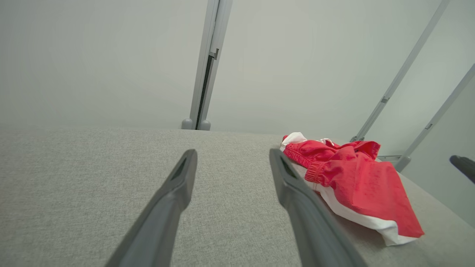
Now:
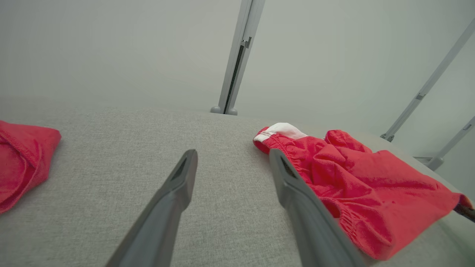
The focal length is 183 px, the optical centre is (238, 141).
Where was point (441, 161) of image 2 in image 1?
[409, 159]
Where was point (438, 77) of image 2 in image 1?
[399, 81]
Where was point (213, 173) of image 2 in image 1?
hidden
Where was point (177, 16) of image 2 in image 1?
[138, 28]
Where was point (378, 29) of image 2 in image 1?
[342, 39]
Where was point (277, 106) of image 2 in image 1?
[250, 116]
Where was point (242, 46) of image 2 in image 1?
[210, 56]
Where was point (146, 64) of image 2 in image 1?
[107, 79]
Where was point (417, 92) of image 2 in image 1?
[382, 96]
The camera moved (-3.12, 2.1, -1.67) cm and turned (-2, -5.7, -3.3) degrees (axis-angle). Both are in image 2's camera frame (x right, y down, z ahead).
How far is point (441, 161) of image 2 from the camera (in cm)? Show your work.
In image 1: (409, 159)
Lens distortion: too large to triangulate
Depth by eye: about 93.3 cm
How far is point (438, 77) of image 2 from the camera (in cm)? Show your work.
In image 1: (399, 81)
Lens distortion: too large to triangulate
Depth by eye: about 88.5 cm
